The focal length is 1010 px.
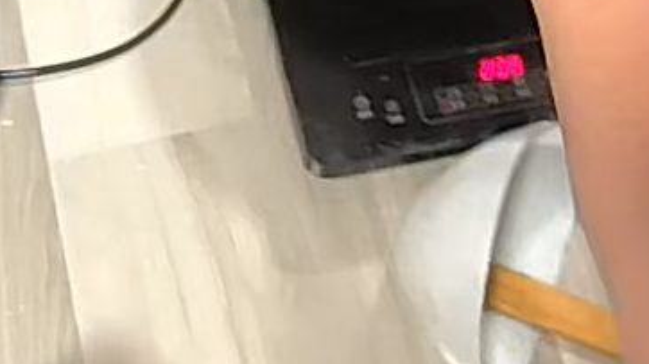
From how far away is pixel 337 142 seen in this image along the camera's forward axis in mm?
679

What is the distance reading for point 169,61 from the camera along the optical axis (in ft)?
2.422

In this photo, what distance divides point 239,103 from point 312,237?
11.2 centimetres

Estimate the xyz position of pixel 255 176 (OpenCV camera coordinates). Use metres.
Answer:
(-0.049, -0.004, 0.721)

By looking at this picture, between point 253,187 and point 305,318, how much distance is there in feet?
0.326

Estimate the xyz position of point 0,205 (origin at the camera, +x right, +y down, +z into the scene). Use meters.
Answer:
(-0.227, 0.017, 0.688)

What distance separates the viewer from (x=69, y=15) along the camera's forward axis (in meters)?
0.745

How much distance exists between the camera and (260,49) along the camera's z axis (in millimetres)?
750

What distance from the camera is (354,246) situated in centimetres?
71.1

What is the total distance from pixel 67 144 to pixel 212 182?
10.8 centimetres

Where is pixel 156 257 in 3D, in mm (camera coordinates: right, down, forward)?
(-115, 52, 687)

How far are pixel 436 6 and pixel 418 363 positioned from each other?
24.2cm

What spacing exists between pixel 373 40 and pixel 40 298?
0.948 feet

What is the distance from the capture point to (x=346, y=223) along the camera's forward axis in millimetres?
716

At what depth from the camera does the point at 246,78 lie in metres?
0.741

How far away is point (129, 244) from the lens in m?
0.688

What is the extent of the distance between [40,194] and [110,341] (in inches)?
4.62

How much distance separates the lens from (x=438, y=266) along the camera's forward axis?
618 mm
